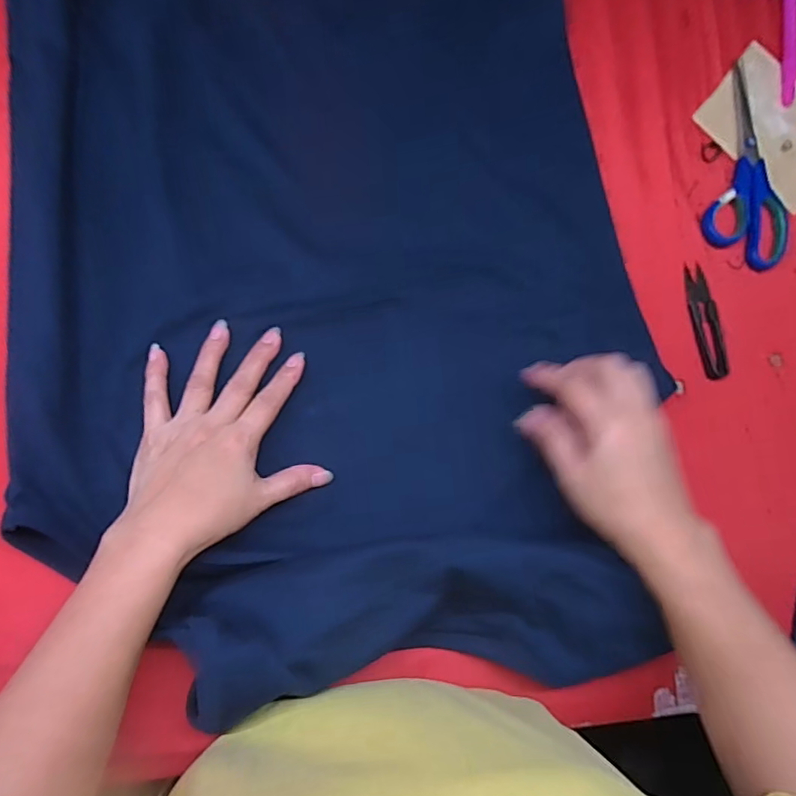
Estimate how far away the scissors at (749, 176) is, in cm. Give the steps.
Opposite edges: (741, 65), (705, 241)
Real size across the view ≈ 15.7 cm
Size in pixels = sqrt((741 - 705)^2 + (241 - 65)^2) = 180 px
Focal length ≈ 530 px
Distance = focal length * real size / size in pixels = 530 * 15.7 / 180 = 46.2 cm
